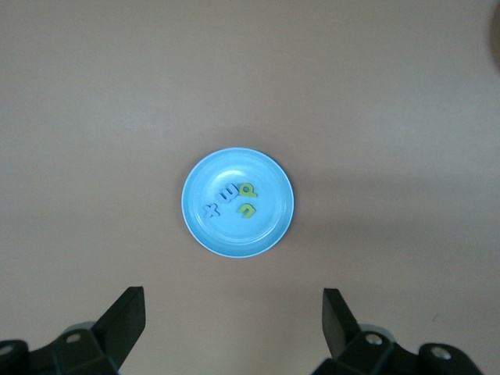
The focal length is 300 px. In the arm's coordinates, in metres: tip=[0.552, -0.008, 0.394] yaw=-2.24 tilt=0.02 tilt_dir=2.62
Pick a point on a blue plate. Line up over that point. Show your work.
Blue plate: pixel (237, 193)
Where the gripper would land: (246, 201)
Offset right in the picture ≈ -0.017 m
Offset up in the picture ≈ 0.016 m
Picture right, in the arm's axes = (cos(yaw), sin(yaw)) = (cos(-2.24), sin(-2.24)) = (-0.620, -0.784)
Picture up, in the arm's axes = (-sin(yaw), cos(yaw)) = (0.784, -0.620)
Move = offset right × picture right + offset up × picture up = -0.017 × (-0.620, -0.784) + 0.016 × (0.784, -0.620) = (0.023, 0.003) m
Goal = tip + move = (0.552, -0.008) + (0.023, 0.003) = (0.575, -0.005) m
Distance to move = √(0.023² + 0.003²) = 0.023 m
Lined up before the move (within 0.02 m)? 0.023 ≥ 0.02, so no
